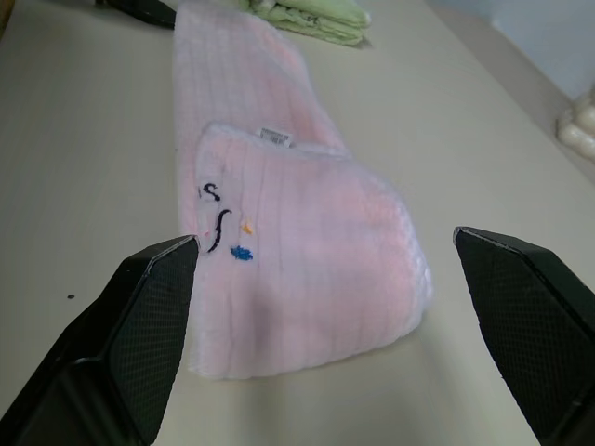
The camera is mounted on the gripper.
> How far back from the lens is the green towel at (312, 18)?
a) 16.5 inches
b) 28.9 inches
a
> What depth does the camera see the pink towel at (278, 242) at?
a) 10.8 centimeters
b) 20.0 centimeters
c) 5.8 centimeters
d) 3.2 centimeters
b
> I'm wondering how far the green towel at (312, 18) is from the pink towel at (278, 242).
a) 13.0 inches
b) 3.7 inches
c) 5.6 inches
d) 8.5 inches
a
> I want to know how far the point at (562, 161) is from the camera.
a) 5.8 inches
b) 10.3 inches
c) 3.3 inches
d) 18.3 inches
d
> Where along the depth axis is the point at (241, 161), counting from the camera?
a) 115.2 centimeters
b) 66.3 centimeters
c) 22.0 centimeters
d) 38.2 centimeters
c
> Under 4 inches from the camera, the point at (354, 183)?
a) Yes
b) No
b
